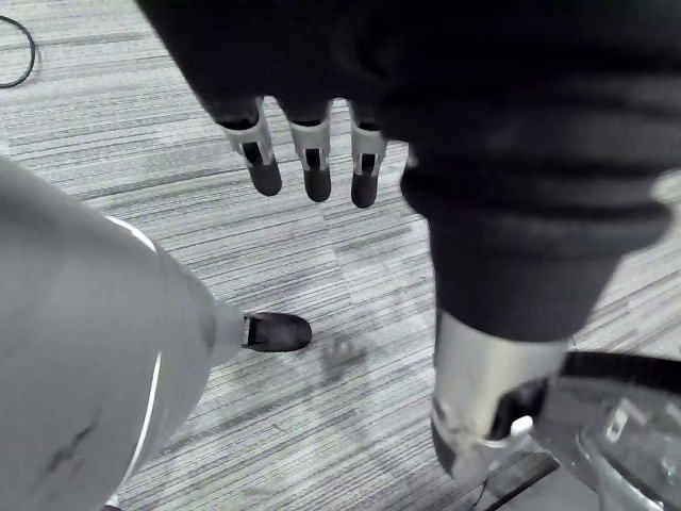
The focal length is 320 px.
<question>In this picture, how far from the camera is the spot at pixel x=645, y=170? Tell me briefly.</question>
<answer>From where the picture was taken, the spot at pixel x=645, y=170 is about 7.1 centimetres away.</answer>
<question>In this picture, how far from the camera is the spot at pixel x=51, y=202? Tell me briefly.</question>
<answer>From where the picture was taken, the spot at pixel x=51, y=202 is about 14.5 centimetres away.</answer>
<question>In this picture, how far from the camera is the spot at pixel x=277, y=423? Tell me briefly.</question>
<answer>From where the picture was taken, the spot at pixel x=277, y=423 is about 55.1 centimetres away.</answer>
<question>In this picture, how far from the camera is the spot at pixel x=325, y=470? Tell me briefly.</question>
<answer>From where the picture was taken, the spot at pixel x=325, y=470 is about 56.0 centimetres away.</answer>
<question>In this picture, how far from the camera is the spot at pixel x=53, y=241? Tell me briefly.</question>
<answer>From where the picture was taken, the spot at pixel x=53, y=241 is about 13.5 centimetres away.</answer>
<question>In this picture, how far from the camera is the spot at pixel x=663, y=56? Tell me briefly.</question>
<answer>From where the picture was taken, the spot at pixel x=663, y=56 is about 5.7 centimetres away.</answer>
